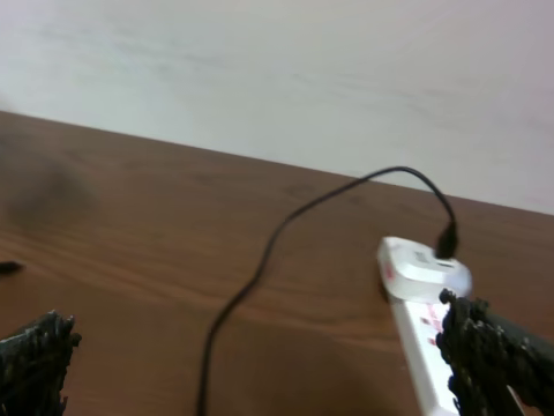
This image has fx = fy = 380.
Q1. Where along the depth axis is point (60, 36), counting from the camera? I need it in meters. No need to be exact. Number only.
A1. 0.54

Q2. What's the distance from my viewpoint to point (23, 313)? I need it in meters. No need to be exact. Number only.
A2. 0.28

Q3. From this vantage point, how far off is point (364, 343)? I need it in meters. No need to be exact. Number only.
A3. 0.32

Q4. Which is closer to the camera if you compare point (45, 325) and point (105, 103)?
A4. point (45, 325)

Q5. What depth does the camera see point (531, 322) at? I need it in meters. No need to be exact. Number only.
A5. 0.38

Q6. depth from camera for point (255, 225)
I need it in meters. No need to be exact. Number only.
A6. 0.44

